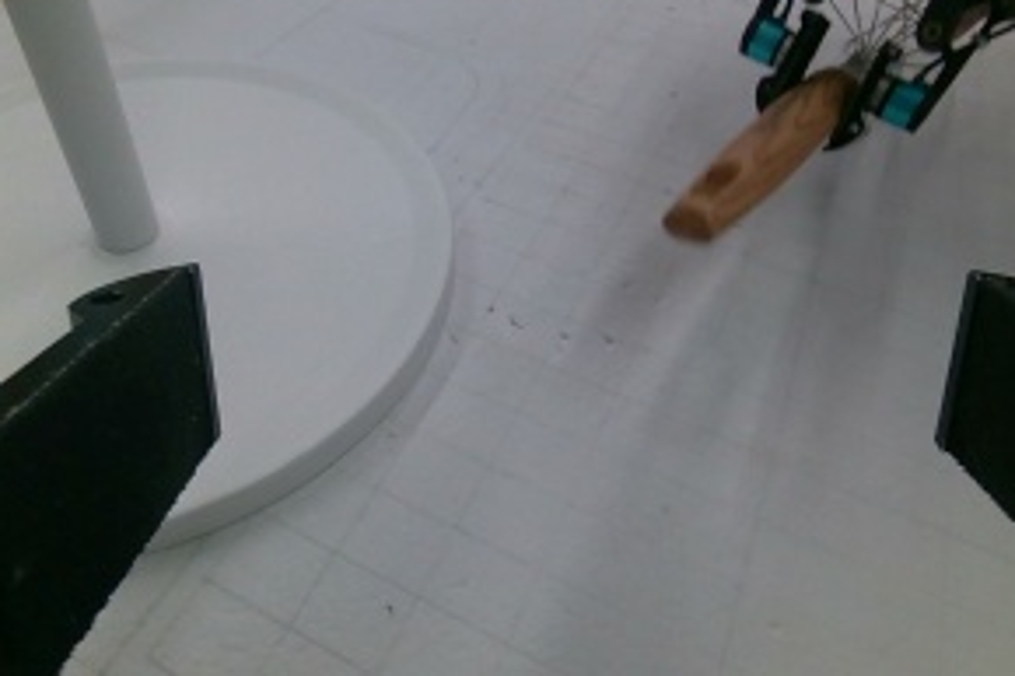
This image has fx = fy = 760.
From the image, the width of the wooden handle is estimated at 2 cm.
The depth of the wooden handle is 24 cm.
